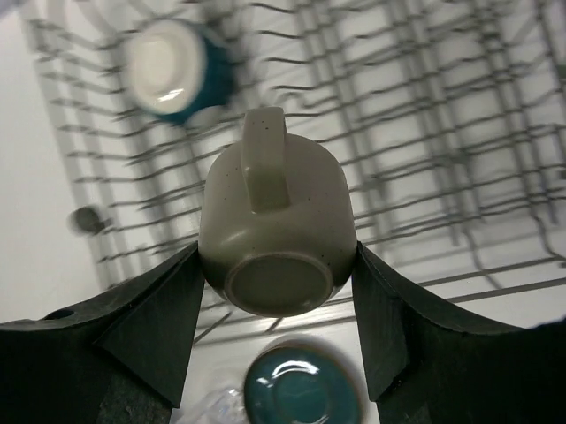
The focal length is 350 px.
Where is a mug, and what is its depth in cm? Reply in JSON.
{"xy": [278, 238], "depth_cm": 11.6}
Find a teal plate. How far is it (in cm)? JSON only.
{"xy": [295, 384], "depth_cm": 39.9}
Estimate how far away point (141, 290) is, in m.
0.093
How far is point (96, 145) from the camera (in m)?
0.455
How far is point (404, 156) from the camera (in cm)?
35.0
